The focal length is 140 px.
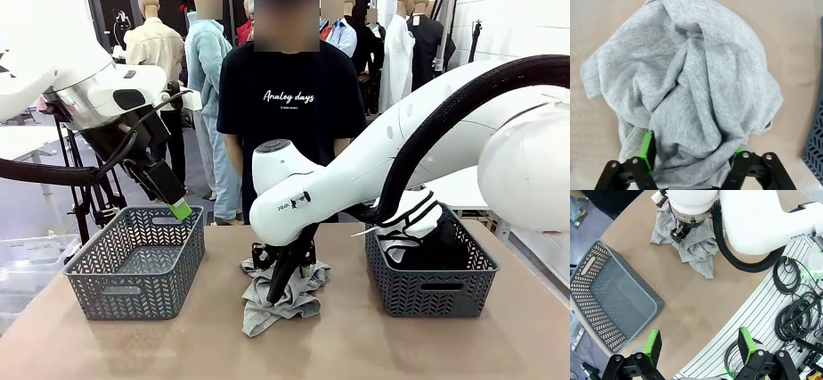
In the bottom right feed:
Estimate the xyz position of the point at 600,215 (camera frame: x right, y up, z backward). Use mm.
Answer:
(-1271, 934, -1425)

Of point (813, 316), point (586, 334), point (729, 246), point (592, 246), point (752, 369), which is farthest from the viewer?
point (586, 334)

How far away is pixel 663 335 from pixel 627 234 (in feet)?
1.31

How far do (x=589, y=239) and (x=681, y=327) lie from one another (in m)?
1.78

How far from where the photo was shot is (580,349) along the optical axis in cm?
133.8

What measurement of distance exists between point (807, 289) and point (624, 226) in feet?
3.04

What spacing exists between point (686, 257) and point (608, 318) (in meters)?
0.36

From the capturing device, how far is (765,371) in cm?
8.3

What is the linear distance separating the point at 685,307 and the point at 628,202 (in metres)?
0.63

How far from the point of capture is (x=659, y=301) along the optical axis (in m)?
0.40

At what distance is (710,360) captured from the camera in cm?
59.2

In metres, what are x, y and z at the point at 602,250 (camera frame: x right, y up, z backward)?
(-0.322, 0.121, -0.407)

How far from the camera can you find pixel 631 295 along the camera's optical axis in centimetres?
46.4

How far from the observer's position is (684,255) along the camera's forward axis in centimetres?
43.9

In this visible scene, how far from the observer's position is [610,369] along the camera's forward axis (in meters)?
0.07

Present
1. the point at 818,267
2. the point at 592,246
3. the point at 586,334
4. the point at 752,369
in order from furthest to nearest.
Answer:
1. the point at 586,334
2. the point at 818,267
3. the point at 592,246
4. the point at 752,369

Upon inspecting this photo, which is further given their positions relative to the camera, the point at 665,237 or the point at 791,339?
the point at 791,339

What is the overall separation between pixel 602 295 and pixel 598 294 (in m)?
0.02

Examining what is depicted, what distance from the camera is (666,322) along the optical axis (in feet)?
1.52

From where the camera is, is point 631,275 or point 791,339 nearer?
point 631,275

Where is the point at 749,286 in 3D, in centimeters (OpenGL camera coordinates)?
(18.3, -0.2, -46.2)

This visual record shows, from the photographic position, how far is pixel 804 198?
474 millimetres

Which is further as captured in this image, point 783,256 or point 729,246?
point 783,256
